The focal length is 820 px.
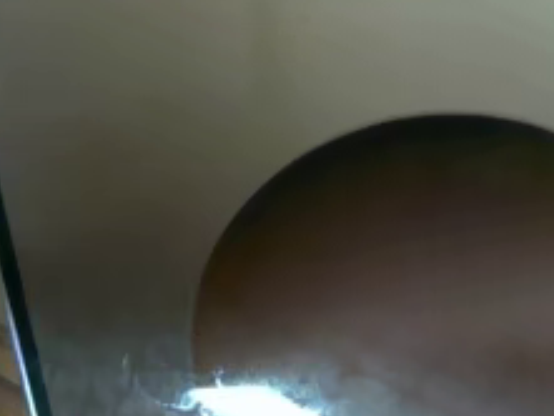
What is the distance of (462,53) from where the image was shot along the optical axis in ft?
0.23

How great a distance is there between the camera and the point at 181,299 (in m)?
0.08

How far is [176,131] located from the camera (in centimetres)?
7.6

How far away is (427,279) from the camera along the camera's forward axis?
77mm

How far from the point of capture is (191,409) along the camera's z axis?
3.37 inches

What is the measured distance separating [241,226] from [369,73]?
0.02m

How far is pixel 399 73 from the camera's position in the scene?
0.234 ft

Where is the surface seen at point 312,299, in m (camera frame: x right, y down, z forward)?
(0.004, 0.009, 0.079)

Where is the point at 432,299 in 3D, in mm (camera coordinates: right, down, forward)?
(15, 9, 78)

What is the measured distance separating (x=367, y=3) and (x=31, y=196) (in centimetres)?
3.6

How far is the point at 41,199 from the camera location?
80 mm

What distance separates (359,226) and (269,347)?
0.02 meters

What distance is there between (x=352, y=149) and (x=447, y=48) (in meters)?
0.01

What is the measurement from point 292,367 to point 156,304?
1.5 cm

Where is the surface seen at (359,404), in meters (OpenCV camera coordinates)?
(0.009, 0.020, 0.083)

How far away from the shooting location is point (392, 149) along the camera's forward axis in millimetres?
74

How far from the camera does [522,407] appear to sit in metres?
0.08

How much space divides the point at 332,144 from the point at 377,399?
0.03 meters
